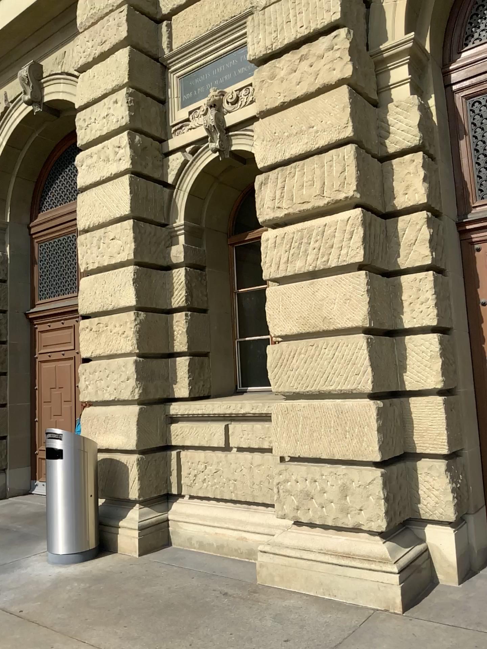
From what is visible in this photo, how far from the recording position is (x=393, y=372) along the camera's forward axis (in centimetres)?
440

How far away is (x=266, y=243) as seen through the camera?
4594 mm

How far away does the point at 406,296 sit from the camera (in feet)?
14.6

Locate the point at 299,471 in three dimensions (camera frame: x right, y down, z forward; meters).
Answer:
(0.46, 1.24, 4.35)

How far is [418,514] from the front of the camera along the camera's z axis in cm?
441

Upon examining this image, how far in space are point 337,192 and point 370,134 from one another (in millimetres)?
626

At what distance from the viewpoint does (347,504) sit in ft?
13.6

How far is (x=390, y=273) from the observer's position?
4453 mm

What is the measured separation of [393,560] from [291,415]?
50.7 inches

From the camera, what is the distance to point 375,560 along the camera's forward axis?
3.84m

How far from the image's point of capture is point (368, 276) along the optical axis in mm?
4453

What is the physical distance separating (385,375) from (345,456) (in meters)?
0.73

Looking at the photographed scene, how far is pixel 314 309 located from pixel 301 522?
5.70ft

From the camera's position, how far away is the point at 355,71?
4.43 meters

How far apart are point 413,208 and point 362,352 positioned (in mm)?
1304

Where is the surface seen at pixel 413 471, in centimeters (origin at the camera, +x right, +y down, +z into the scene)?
(139, 126, 440)

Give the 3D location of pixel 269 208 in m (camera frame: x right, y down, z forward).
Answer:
(0.22, -0.93, 4.60)
